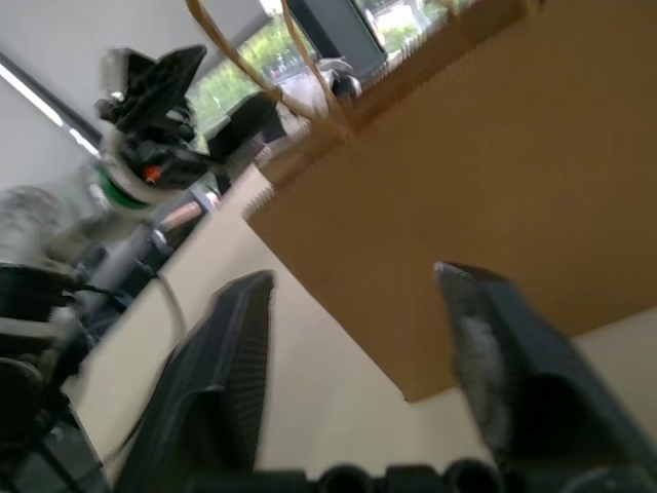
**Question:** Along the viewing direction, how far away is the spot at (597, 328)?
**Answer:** 18.9 centimeters

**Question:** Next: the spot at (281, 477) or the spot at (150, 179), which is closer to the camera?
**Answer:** the spot at (281, 477)

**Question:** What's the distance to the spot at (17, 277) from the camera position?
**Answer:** 30.6 centimeters

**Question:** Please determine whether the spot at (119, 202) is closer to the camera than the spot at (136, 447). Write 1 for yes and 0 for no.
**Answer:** 0

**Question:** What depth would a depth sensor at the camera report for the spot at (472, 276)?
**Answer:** 8.4 centimeters

